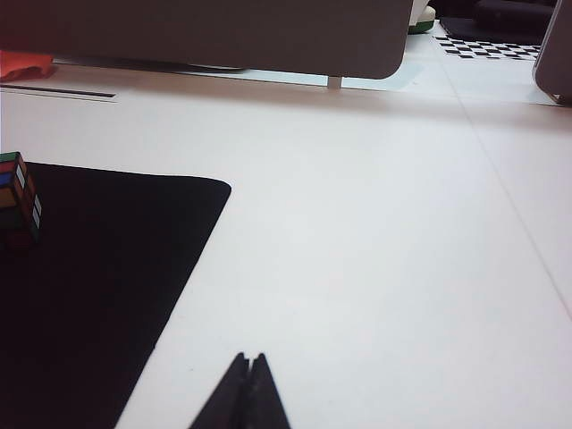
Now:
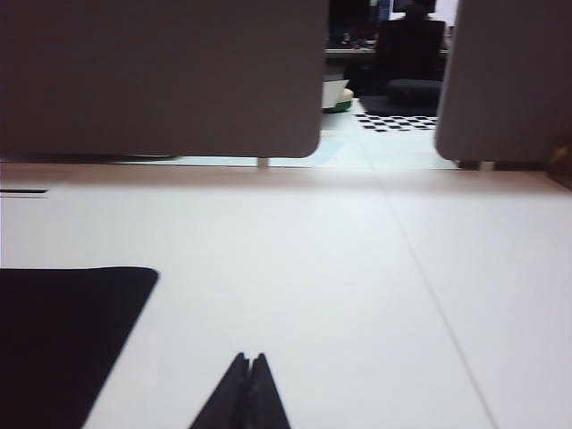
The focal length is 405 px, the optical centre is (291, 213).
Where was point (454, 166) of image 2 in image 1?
[551, 102]
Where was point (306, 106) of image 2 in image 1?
[392, 20]
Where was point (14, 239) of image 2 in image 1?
[88, 140]
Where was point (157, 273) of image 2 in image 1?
[230, 189]
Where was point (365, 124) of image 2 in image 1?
[447, 48]
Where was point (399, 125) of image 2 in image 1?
[487, 52]
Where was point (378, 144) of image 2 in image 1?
[463, 71]
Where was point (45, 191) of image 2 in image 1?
[114, 96]
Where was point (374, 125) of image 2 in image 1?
[458, 50]
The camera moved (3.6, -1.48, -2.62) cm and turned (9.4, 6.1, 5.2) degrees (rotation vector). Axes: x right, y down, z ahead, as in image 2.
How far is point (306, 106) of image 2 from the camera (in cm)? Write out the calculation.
In image 1: (392, 20)
Lens distortion: small
Without the rotation = (392, 20) rotated by (-9.4, -6.1, -5.2) degrees = (329, 93)
Disparity in x = 329 − 306 = 23 px
Pixels from centre = 329 − 291 = 38 px
Depth = (focal length × move right − pixels from centre × move ahead) ÷ disparity = (405 × 3.6 − 38 × (-2.62)) ÷ 23 = (1458 − (-99.56)) ÷ 23 = 1557.56 ÷ 23 = 67.7 cm
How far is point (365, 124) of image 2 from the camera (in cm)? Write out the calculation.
In image 1: (447, 48)
Lens distortion: small
Without the rotation = (447, 48) rotated by (-9.4, -6.1, -5.2) degrees = (381, 115)
Disparity in x = 381 − 365 = 16 px
Pixels from centre = 381 − 291 = 90 px
Depth = (focal length × move right − pixels from centre × move ahead) ÷ disparity = (405 × 3.6 − 90 × (-2.62)) ÷ 16 = (1458 − (-235.8)) ÷ 16 = 1693.8 ÷ 16 = 105.9 cm
